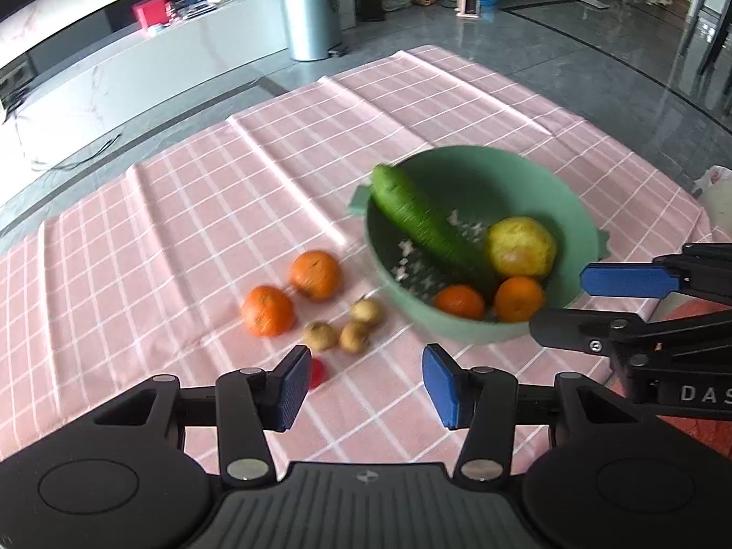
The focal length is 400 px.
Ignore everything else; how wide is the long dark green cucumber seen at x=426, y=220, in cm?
3.3
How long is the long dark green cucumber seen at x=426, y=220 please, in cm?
14.1
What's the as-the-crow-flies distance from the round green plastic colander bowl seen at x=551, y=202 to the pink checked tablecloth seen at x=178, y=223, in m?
0.406
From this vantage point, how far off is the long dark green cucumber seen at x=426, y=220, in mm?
309
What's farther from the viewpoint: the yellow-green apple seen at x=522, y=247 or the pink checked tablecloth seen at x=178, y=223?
pink checked tablecloth
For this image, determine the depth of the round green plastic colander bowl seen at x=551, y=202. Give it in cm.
34.5
